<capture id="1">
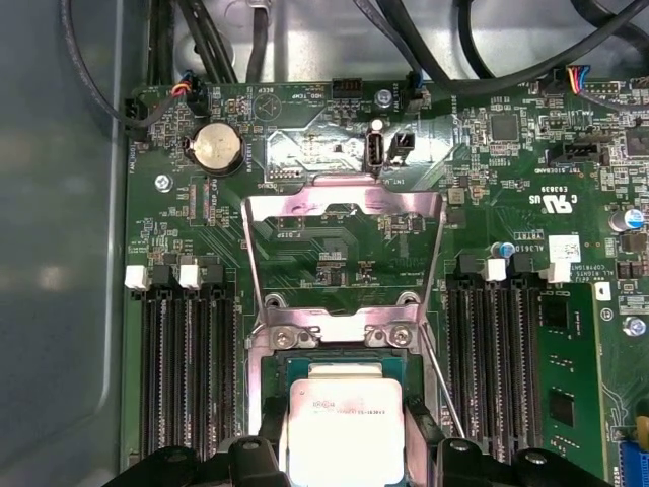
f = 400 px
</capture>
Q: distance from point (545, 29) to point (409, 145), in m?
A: 0.097 meters
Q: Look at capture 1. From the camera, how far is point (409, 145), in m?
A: 0.167 meters
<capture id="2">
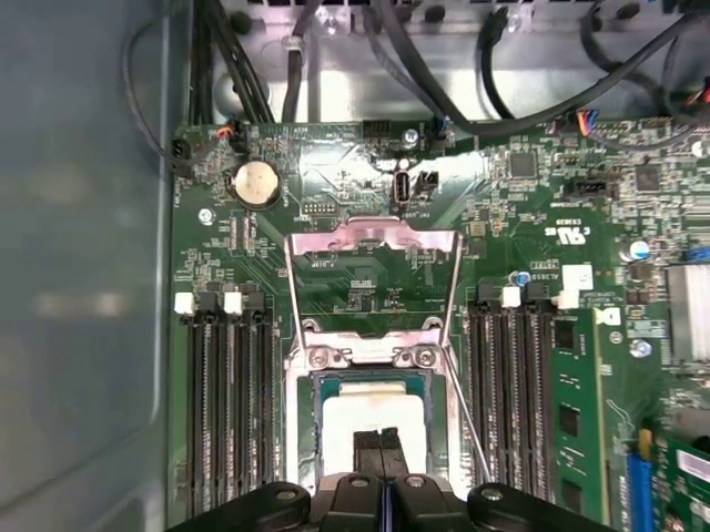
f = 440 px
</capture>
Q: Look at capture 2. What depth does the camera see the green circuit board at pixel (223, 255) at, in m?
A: 0.201 meters
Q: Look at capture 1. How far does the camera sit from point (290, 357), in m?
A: 0.157 meters
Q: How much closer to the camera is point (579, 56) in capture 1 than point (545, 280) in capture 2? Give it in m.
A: 0.035 meters
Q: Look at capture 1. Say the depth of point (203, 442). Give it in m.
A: 0.160 meters
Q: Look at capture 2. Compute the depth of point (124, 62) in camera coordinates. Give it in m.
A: 0.164 meters
